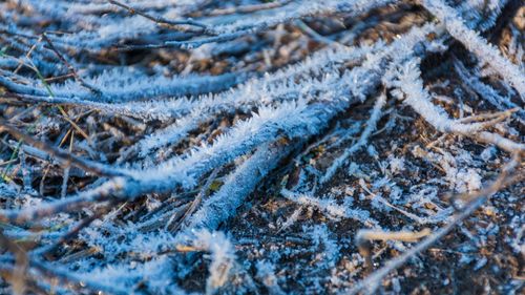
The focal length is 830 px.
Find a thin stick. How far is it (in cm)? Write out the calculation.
Position in the image: (443, 231)
Edges: (349, 292), (519, 164)
Span in pixels = sqrt((519 - 349)^2 + (292 - 164)^2) = 213 px
Physical span ≈ 13.0 cm
Distance = focal length * physical span / span in pixels = 830 * 13.0 / 213 = 50.7 cm
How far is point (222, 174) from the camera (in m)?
0.610
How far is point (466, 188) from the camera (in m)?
0.570
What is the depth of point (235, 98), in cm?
62.7
